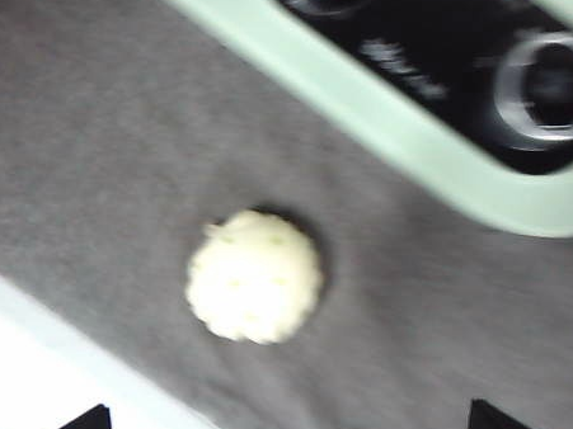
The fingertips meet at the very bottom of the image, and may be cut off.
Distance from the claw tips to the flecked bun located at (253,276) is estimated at 5 inches.
